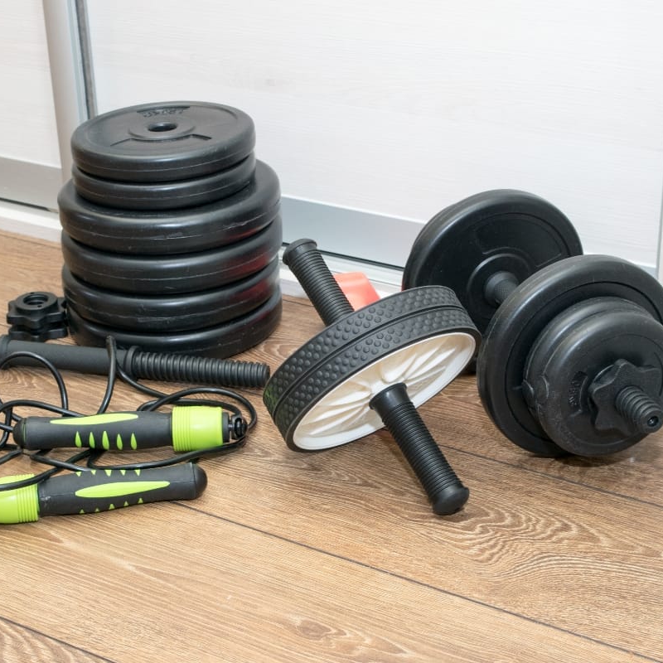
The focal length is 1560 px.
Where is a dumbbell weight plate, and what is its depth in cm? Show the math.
Pixel: (173, 264)
Endpoints: (72, 273), (277, 254)
Apparent span = sqrt((277 - 72)**2 + (273 - 254)**2) = 206 px
Physical span ~ 21.0 cm
Depth = focal length * physical span / apparent span = 1560 * 21.0 / 206 = 159.0 cm
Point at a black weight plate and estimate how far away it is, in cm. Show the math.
Pixel: (172, 223)
Endpoints: (65, 230), (276, 210)
Apparent span = sqrt((276 - 65)**2 + (230 - 210)**2) = 212 px
Physical span ~ 21.5 cm
Depth = focal length * physical span / apparent span = 1560 * 21.5 / 212 = 158.2 cm
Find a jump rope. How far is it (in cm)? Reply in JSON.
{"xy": [87, 437], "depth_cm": 145.2}
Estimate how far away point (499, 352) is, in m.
1.384
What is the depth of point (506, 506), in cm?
141.6
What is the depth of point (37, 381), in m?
1.621
